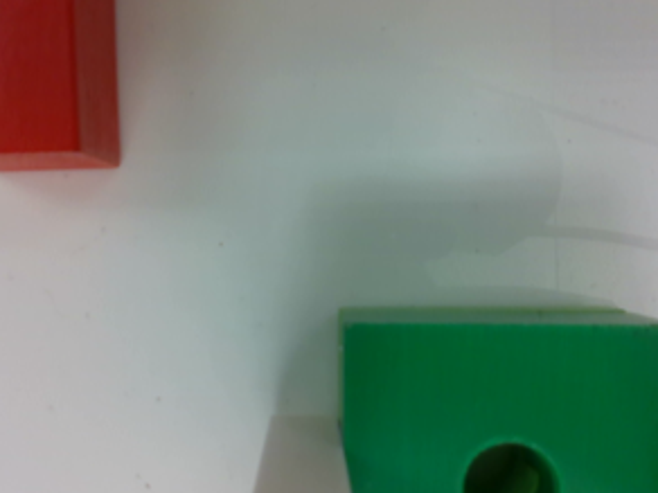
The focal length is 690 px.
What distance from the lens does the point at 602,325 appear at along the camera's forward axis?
12.4cm

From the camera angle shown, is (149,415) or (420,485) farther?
(149,415)

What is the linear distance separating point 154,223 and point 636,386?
0.102m

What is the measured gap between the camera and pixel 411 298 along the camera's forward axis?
15.6 centimetres

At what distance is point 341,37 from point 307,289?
0.056 meters

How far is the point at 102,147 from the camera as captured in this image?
0.137 m

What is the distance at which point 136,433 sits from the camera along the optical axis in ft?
0.506

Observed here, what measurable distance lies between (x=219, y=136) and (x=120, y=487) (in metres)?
0.081

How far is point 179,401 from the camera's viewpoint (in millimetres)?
154

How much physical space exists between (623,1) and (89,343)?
14.0 cm

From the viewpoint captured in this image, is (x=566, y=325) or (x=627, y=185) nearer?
(x=566, y=325)

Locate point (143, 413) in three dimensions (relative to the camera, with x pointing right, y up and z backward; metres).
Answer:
(-0.041, -0.037, -0.154)

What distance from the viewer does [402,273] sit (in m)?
0.155

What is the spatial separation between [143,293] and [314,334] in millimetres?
39

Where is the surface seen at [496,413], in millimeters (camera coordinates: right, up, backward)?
(30, -30, -124)

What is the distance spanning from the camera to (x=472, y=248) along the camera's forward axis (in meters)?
0.156

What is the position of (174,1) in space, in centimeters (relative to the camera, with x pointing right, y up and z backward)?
(-3.3, 5.3, -15.1)

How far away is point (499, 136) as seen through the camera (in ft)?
0.509

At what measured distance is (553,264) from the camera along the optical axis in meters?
0.157

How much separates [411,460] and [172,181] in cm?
7.7

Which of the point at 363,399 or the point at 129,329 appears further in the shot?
the point at 129,329
